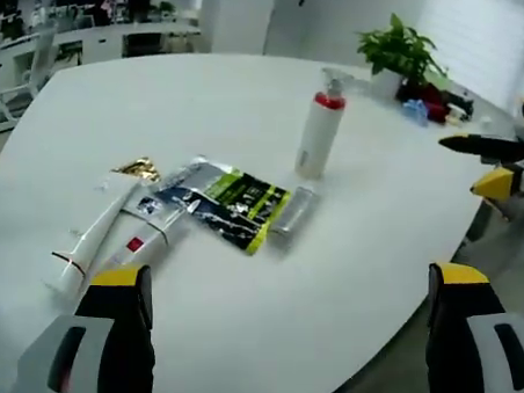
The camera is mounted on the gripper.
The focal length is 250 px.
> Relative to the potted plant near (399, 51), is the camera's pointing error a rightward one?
No.
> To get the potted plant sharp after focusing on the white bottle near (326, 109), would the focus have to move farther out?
Yes.
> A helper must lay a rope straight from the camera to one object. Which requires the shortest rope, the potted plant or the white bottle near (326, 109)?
The white bottle.
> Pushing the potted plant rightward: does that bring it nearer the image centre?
No.
